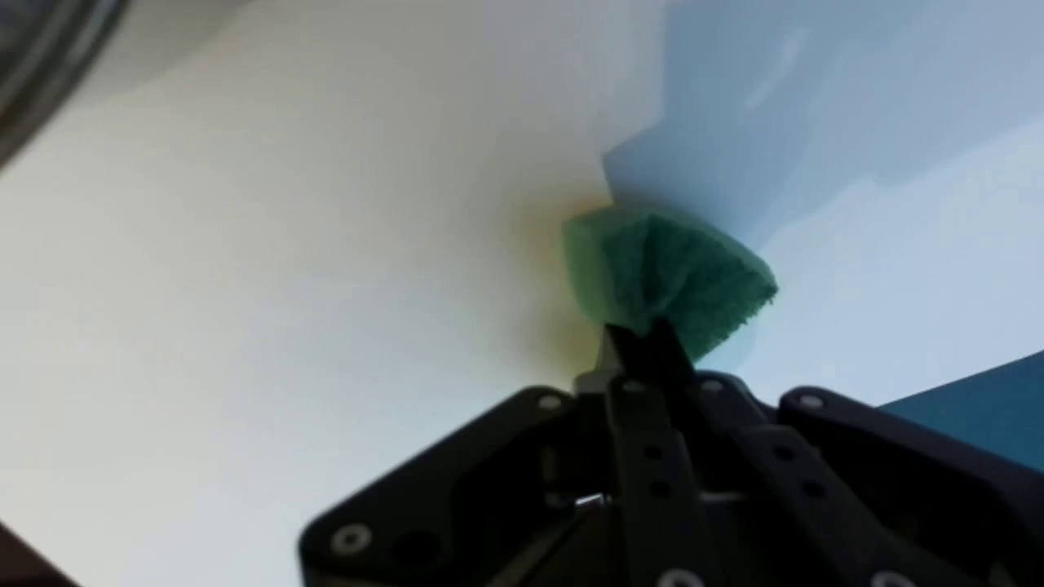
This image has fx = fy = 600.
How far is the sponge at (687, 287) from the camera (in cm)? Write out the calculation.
Physical size ≈ 5.8 cm
Endpoints: (563, 238), (755, 314)
Size in the image = √((755 − 563)² + (314 − 238)²) = 206 px
Depth = focal length × physical size / size in the image = 600 × 5.8 / 206 = 16.9 cm
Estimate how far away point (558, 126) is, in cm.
16.6
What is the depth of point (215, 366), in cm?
18.8
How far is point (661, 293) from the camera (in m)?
0.155
